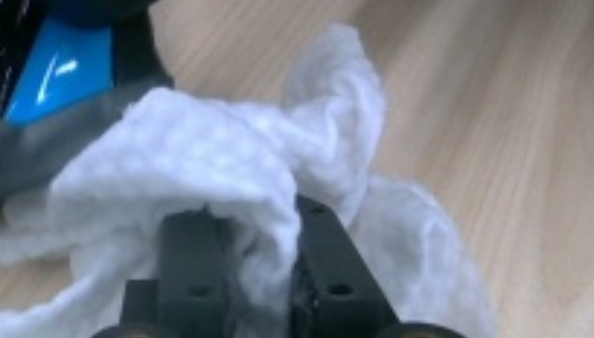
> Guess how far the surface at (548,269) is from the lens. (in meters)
0.142 m
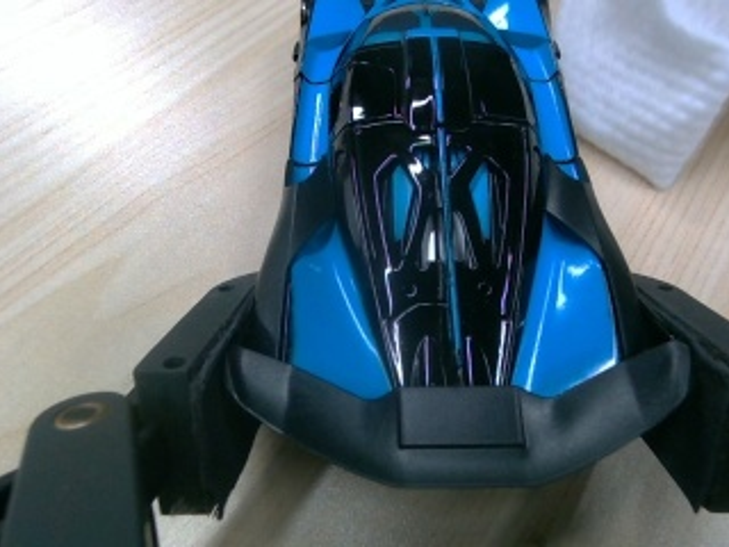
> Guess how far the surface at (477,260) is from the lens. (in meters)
0.077 m
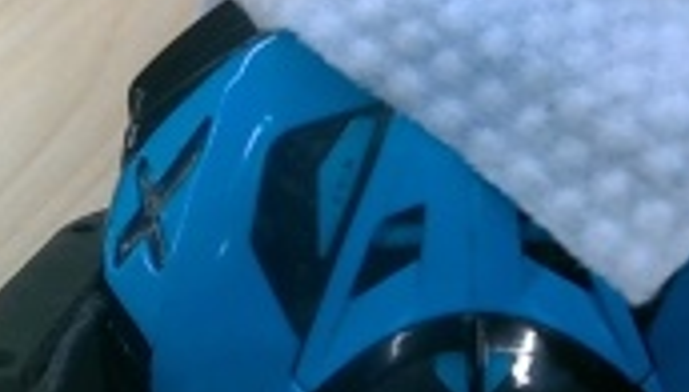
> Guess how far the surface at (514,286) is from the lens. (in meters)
0.071 m
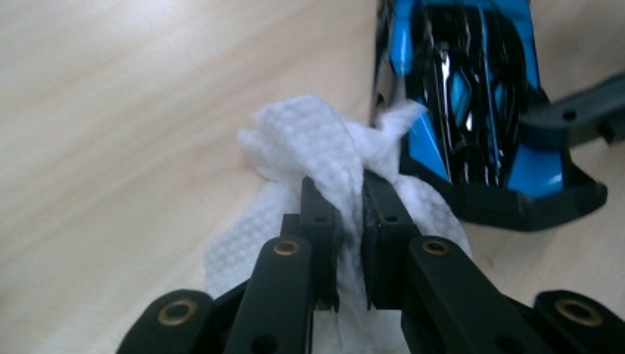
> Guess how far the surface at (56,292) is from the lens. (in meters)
0.103 m
